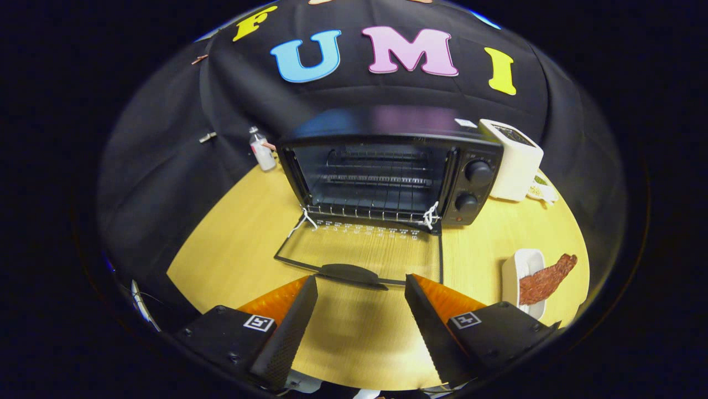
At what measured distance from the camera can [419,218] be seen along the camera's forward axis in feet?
0.917

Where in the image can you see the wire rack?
(370,214)

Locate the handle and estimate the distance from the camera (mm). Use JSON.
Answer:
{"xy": [352, 274], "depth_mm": 262}

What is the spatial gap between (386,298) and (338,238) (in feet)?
0.494

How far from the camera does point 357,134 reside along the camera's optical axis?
21.4cm

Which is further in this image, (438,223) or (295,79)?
(295,79)

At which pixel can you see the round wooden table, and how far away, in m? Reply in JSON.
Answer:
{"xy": [238, 249], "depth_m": 0.333}

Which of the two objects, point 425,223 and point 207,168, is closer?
point 425,223

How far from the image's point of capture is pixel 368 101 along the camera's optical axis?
62.1 centimetres

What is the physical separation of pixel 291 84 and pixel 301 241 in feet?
2.495

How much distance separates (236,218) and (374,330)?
452 millimetres

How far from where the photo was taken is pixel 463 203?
0.237 m

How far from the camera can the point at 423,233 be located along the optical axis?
29.6 centimetres

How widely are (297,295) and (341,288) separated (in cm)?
16.5

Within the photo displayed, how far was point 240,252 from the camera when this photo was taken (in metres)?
0.325

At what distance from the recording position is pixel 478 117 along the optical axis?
55.1 cm

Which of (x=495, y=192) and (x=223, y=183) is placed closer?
(x=495, y=192)

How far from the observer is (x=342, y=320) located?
0.688ft

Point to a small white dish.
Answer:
(520, 272)

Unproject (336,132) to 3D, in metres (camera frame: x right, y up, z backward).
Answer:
(-0.031, 0.116, -0.227)

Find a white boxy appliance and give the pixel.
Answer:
[514,160]

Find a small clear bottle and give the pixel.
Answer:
(262, 149)

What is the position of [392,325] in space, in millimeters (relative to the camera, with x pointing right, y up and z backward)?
(45, -185, -195)
